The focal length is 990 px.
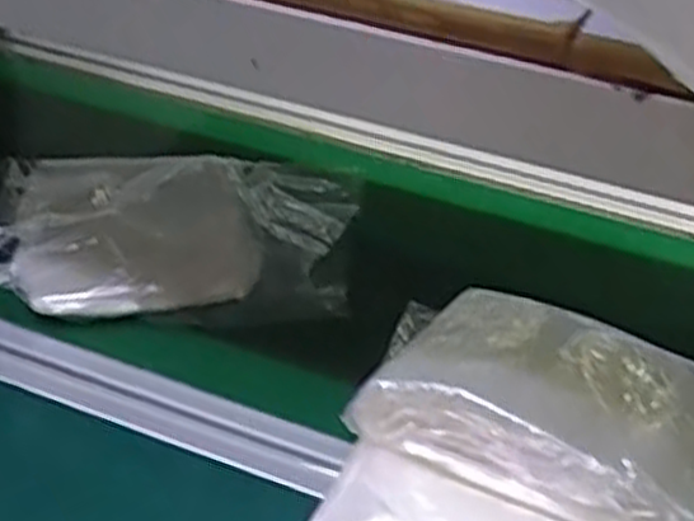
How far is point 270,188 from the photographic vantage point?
639mm

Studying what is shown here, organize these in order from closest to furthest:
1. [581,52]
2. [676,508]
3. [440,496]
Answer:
1. [581,52]
2. [676,508]
3. [440,496]

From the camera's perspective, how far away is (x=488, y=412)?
1.448 ft

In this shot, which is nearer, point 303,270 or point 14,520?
point 14,520

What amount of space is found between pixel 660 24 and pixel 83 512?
0.329 meters

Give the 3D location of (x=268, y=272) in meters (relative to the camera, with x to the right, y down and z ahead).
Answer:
(-0.044, 0.007, 0.558)

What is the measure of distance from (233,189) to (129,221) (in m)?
0.075

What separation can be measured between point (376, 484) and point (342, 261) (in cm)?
16.4

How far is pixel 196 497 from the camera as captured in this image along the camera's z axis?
0.472m

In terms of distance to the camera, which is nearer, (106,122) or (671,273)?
(671,273)

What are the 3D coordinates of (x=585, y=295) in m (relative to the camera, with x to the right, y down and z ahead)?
(0.150, 0.022, 0.620)

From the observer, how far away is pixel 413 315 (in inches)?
20.37

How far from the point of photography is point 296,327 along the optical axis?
0.570 meters

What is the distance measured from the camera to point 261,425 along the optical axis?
50.9 cm

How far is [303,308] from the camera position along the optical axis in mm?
568

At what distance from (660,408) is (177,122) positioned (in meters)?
0.568

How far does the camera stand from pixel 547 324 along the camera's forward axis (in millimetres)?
519

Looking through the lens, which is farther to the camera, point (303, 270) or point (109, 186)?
point (109, 186)

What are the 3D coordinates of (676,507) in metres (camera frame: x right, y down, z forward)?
(0.139, 0.105, 0.411)

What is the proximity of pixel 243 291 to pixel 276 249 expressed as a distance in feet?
0.141

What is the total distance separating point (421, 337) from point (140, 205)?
0.189 meters

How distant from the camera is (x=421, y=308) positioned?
52.9cm

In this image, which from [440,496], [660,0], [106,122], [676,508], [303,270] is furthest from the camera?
[106,122]
